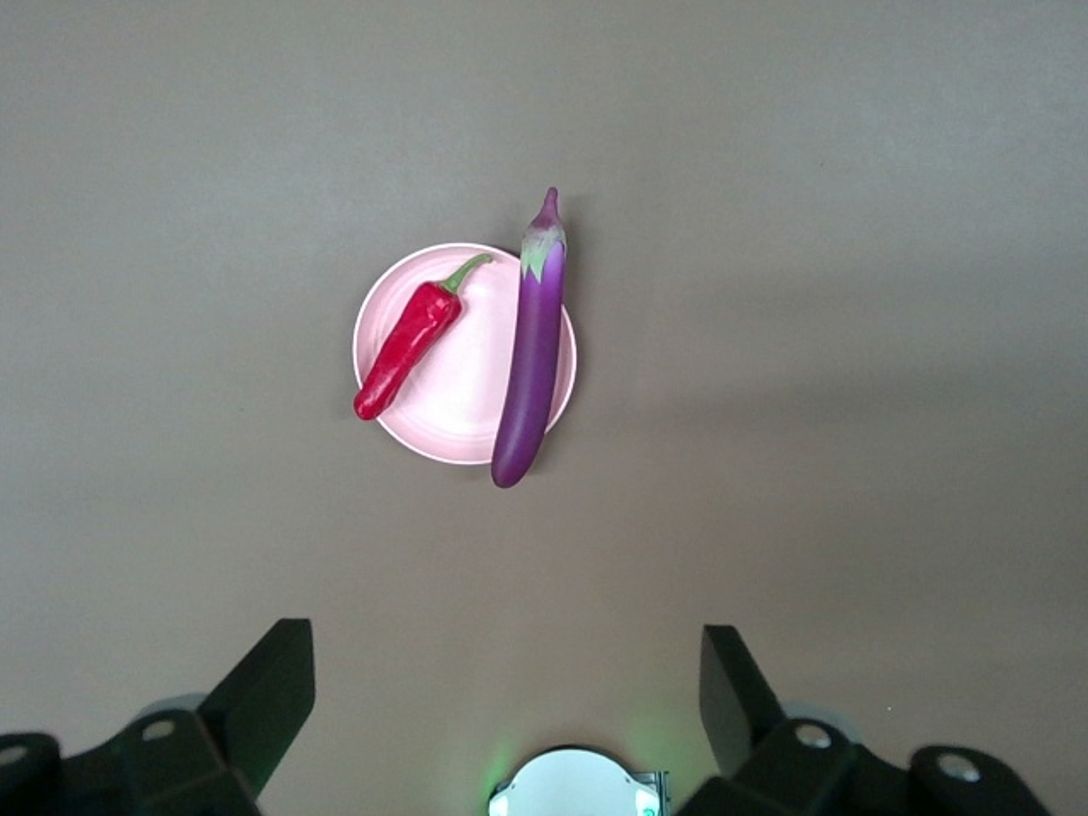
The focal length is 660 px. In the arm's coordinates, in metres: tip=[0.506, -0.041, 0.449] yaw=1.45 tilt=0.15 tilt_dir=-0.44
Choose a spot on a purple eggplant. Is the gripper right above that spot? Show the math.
Purple eggplant: pixel (529, 364)
Where the gripper would land: (559, 375)
Gap right in the picture ≈ -0.023 m
Gap up in the picture ≈ 0.017 m
Picture right, in the arm's axes = (cos(yaw), sin(yaw)) = (cos(1.45), sin(1.45)) = (0.121, 0.993)
Picture up, in the arm's axes = (-sin(yaw), cos(yaw)) = (-0.993, 0.121)
Move = gap right * picture right + gap up * picture up = -0.023 * (0.121, 0.993) + 0.017 * (-0.993, 0.121) = (-0.020, -0.021) m
Goal = tip + move = (0.506, -0.041) + (-0.020, -0.021) = (0.486, -0.062) m
Length of the move = sqrt((-0.020)^2 + (-0.021)^2) = 0.029 m
Lined up (within 0.02 m)? 0.029 >= 0.02, so no
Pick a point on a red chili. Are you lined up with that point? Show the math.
Red chili: pixel (410, 344)
Where the gripper would land: (559, 375)
Gap right in the picture ≈ -0.128 m
Gap up in the picture ≈ 0.032 m
Picture right, in the arm's axes = (cos(yaw), sin(yaw)) = (cos(1.45), sin(1.45)) = (0.121, 0.993)
Picture up, in the arm's axes = (-sin(yaw), cos(yaw)) = (-0.993, 0.121)
Move = gap right * picture right + gap up * picture up = -0.128 * (0.121, 0.993) + 0.032 * (-0.993, 0.121) = (-0.047, -0.123) m
Goal = tip + move = (0.506, -0.041) + (-0.047, -0.123) = (0.459, -0.164) m
Length of the move = sqrt((-0.047)^2 + (-0.123)^2) = 0.132 m
Lined up (within 0.02 m)? 0.132 >= 0.02, so no
